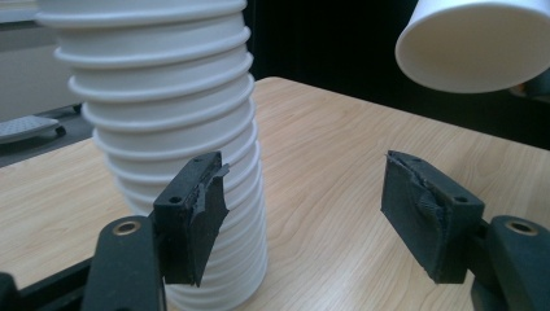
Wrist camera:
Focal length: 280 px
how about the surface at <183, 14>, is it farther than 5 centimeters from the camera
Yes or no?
Yes
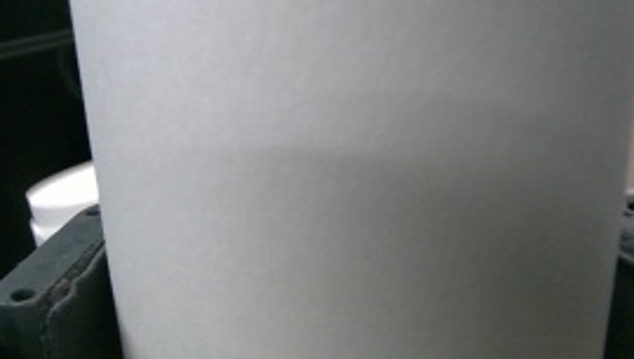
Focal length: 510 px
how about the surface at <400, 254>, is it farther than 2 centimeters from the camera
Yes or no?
Yes
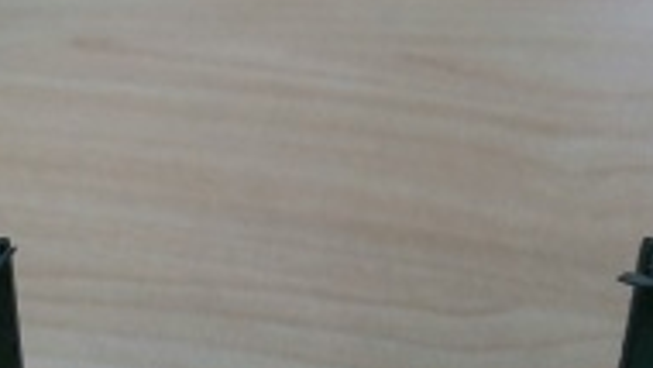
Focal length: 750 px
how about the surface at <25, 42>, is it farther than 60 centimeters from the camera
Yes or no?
No
